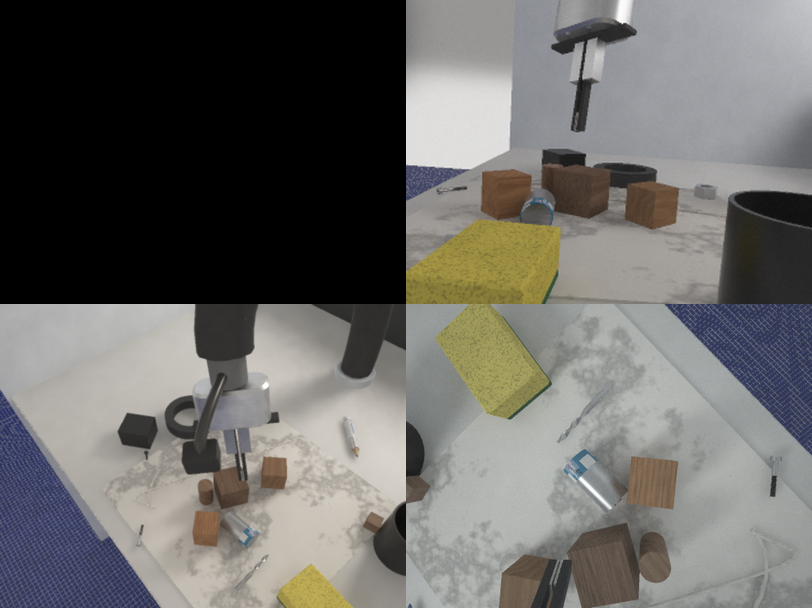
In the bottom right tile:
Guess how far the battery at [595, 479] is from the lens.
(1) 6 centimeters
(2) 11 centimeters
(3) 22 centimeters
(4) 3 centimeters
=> 3
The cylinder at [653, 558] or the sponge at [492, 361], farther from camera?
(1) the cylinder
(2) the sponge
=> 2
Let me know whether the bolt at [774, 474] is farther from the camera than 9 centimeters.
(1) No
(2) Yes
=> 2
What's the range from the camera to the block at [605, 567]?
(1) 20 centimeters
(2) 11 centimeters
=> 1
